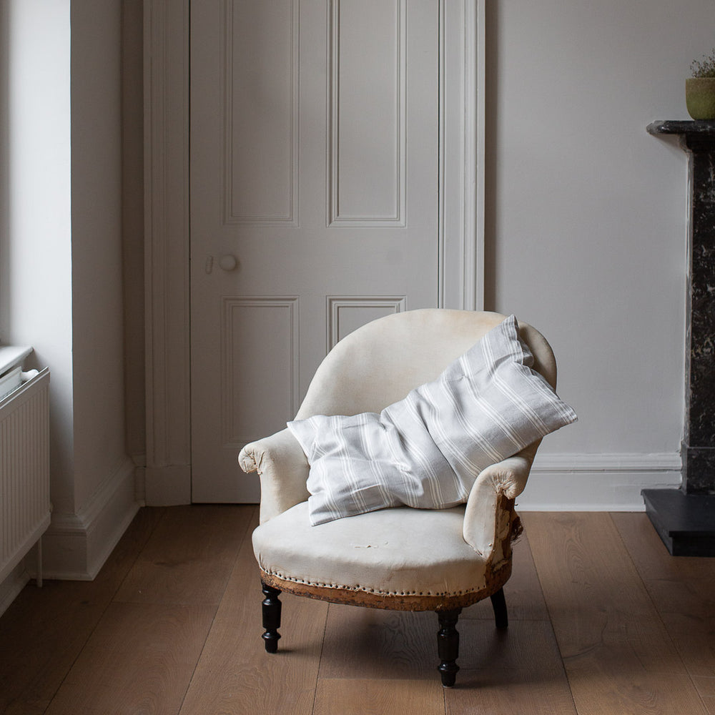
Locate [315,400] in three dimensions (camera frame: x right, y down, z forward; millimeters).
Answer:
(-115, 117, 2260)

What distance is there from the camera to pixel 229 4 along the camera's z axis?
302 centimetres

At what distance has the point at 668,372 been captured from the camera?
3.13 m

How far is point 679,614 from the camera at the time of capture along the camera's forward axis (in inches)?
90.2

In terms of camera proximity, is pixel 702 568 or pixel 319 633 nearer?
pixel 319 633

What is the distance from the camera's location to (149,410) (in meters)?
3.15

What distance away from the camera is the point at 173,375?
10.4 ft

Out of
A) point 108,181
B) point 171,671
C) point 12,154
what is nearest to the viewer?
point 171,671

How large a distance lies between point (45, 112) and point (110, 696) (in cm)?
161

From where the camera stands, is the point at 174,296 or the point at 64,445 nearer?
the point at 64,445

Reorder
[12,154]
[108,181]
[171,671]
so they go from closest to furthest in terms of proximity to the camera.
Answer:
[171,671] → [12,154] → [108,181]

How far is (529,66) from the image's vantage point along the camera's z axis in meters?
3.02

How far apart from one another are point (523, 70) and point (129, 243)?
62.9 inches

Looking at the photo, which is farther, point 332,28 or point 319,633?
point 332,28

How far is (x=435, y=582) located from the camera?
5.99 ft

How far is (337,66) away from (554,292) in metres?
1.17

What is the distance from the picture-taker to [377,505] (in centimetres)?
201

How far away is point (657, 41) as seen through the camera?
118 inches

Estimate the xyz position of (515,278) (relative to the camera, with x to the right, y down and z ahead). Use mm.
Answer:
(599, -299, 3104)

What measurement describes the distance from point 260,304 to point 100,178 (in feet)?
2.45

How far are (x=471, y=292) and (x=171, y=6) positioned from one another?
1518 millimetres

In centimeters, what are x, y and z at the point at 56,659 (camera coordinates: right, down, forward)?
(-75, 75, 203)

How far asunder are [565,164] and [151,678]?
2.23 meters
